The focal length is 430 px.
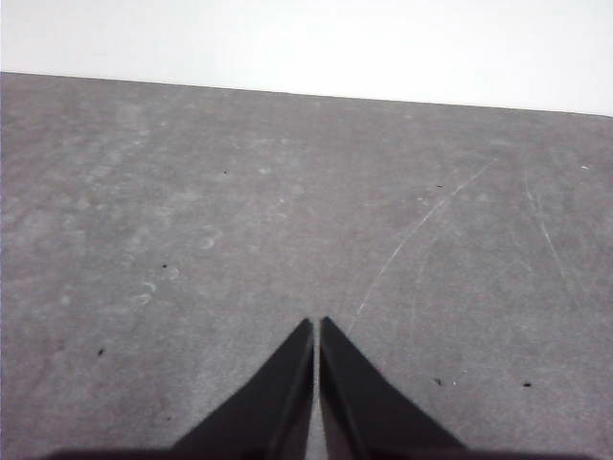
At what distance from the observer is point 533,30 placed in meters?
0.62

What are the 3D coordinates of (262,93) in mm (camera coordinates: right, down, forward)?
(-80, -212, 677)

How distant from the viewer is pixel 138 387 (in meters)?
0.23

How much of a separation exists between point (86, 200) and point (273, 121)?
27.7cm

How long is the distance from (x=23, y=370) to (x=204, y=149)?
1.014 feet

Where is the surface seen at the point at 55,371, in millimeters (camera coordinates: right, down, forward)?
(-143, 79, 239)

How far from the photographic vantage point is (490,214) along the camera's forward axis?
0.42 metres

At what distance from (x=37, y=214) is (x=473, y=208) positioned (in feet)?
1.29

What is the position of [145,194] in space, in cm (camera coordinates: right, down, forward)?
(-15.7, -3.2, 40.1)

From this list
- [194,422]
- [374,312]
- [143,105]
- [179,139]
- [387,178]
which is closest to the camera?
[194,422]

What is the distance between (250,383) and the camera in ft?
0.28

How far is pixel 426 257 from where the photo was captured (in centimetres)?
35.3

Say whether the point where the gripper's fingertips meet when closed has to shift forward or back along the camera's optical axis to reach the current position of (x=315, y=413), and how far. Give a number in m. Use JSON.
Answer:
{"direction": "forward", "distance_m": 0.108}

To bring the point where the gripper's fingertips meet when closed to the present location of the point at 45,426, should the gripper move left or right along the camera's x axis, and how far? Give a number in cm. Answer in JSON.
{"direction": "left", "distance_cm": 13.3}

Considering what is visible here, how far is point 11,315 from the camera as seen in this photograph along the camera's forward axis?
27.0cm

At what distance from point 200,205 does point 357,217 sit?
0.14m

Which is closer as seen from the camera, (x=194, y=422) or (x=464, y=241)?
(x=194, y=422)

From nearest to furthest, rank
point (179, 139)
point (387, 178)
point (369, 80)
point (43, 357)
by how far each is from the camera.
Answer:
point (43, 357)
point (387, 178)
point (179, 139)
point (369, 80)

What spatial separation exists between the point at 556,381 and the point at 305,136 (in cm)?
38.9

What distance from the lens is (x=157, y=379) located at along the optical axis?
241 millimetres

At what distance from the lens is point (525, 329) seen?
11.56 inches

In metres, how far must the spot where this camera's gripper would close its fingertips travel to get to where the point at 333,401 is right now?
0.03

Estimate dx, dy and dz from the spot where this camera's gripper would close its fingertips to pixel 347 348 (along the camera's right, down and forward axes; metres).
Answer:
(0.007, -0.002, -0.022)

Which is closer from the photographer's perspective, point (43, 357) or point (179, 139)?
point (43, 357)

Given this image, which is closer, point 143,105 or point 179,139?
point 179,139

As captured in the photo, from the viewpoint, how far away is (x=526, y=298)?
32.0cm

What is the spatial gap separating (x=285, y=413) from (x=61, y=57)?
747 mm
